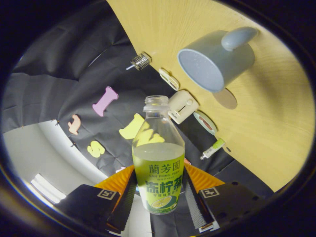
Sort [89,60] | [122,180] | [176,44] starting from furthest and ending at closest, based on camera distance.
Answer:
[89,60] → [176,44] → [122,180]

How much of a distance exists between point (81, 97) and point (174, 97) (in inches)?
36.49

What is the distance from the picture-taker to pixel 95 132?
3.078 feet

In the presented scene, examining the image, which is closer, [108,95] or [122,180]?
[122,180]

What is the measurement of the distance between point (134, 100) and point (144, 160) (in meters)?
0.764

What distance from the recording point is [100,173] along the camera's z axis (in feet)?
3.875

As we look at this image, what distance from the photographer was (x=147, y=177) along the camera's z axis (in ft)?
0.304

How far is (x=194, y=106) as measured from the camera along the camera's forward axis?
20.24 inches

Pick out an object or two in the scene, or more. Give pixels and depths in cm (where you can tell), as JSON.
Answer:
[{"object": "cup", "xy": [214, 60]}, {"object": "table", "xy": [275, 132]}, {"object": "bottle", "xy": [158, 158], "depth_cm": 9.3}, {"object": "tan round coaster", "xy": [226, 99], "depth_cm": 29.2}, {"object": "cream box", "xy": [183, 106], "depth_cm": 50.3}, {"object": "small tube", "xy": [212, 148], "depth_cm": 59.4}]

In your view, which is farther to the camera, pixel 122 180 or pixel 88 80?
pixel 88 80

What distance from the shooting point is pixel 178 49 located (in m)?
0.278

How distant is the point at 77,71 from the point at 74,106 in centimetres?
43.4

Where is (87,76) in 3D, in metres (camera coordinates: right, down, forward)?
(-0.681, -0.464, 0.773)

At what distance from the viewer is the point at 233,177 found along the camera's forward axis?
62.9 cm

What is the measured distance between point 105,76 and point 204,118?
86.2 cm

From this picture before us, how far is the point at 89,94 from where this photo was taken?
0.828 meters

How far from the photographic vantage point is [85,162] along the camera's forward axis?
3.753 ft

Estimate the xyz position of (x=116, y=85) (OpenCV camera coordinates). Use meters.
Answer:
(-0.341, -0.311, 0.790)
